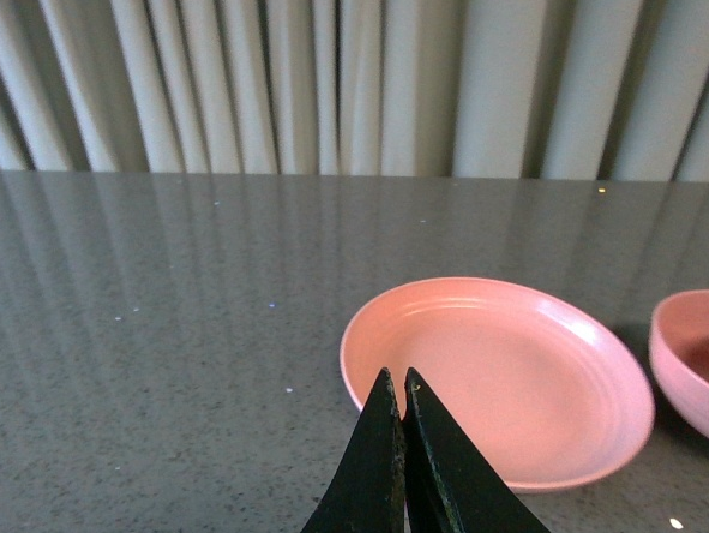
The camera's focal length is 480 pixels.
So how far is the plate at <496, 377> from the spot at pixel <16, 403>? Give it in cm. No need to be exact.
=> 32cm
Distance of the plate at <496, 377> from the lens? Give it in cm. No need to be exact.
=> 33cm
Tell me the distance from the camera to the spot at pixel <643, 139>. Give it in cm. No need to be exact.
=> 66cm
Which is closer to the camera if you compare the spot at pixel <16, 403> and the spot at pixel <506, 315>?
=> The spot at pixel <16, 403>
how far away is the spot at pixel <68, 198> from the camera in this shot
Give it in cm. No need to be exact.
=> 62cm
